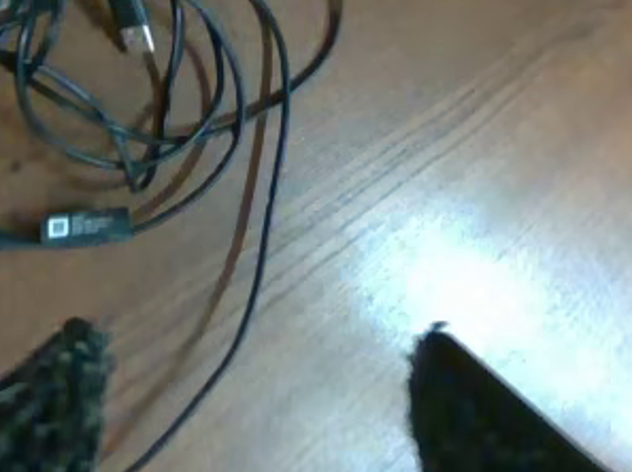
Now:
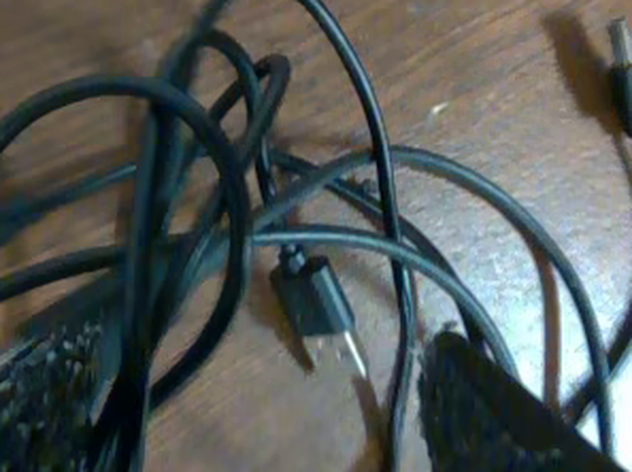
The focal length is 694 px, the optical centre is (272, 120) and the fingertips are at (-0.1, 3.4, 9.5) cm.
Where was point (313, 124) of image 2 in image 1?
out of view
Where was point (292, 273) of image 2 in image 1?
out of view
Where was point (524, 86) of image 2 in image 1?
out of view
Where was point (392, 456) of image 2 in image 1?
[167, 102]
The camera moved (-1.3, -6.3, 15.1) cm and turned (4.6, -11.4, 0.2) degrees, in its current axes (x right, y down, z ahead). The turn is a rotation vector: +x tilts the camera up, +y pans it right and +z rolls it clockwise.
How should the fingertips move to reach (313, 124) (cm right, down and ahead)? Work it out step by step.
Match in image 1: out of view, so can't triangulate
Depth ≈ 17.8 cm
Right of the camera = (x − centre x) × depth / focal length = (313 − 272) × 17.8 / 694 = 1.1 cm
Down from the camera = (y − centre y) × depth / focal length = (124 − 120) × 17.8 / 694 = 0.1 cm
From the fingertips = (right, down, depth) − fingertips = (1.1, 0.1, 17.8) − (-0.1, 3.4, 9.5) = (1.2, -3.3, 8.3) cm
Is that point where the fingertips would close? no
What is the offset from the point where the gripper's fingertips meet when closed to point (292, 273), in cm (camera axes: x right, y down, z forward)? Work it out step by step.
Match in image 1: out of view, so can't triangulate
Depth ≈ 16.0 cm
Right of the camera = (x − centre x) × depth / focal length = (292 − 272) × 16.0 / 694 = 0.5 cm
Down from the camera = (y − centre y) × depth / focal length = (273 − 120) × 16.0 / 694 = 3.5 cm
From the fingertips = (right, down, depth) − fingertips = (0.5, 3.5, 16.0) − (-0.1, 3.4, 9.5) = (0.6, 0.1, 6.5) cm
Is that point where the fingertips would close? no
